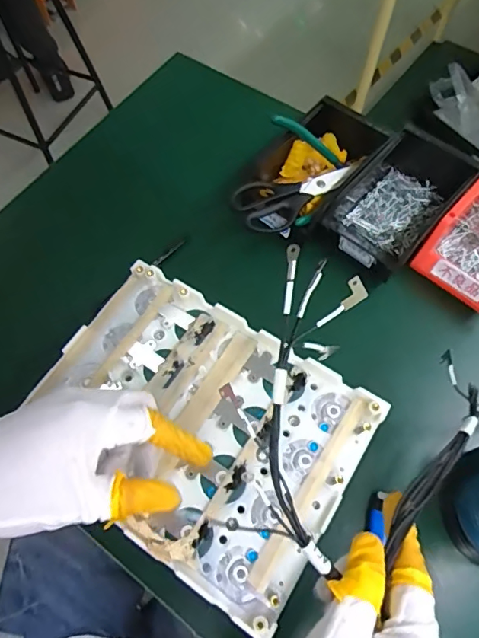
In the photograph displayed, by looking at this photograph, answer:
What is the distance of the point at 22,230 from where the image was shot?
2.020ft

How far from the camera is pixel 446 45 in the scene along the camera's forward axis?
5.419ft

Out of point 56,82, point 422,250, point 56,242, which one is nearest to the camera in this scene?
point 422,250

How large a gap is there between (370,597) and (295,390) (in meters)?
0.142

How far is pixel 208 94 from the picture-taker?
27.70 inches

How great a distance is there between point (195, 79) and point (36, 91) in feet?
5.137

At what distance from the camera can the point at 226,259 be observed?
618 millimetres

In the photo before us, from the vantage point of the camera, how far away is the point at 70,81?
1798 mm

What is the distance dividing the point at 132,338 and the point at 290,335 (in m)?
0.147

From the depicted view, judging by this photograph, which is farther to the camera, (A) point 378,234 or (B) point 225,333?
(A) point 378,234

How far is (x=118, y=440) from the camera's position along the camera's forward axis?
0.281 m

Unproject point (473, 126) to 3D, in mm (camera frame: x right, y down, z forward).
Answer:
(681, -566, 1409)

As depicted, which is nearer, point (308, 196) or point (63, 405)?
point (63, 405)

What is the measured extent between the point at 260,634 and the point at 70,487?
0.148m

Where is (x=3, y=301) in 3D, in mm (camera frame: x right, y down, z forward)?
(-318, -23, 626)

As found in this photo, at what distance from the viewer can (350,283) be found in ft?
0.957

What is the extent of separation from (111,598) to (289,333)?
364 millimetres

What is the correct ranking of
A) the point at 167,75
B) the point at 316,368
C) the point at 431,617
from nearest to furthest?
the point at 431,617, the point at 316,368, the point at 167,75

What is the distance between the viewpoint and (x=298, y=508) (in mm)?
338

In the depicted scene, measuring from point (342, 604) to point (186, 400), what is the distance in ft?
0.550

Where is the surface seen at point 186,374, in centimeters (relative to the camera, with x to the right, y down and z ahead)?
(-4.2, 4.3, 37.4)

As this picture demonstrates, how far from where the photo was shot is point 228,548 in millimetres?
329

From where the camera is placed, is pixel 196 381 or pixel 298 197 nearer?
pixel 196 381
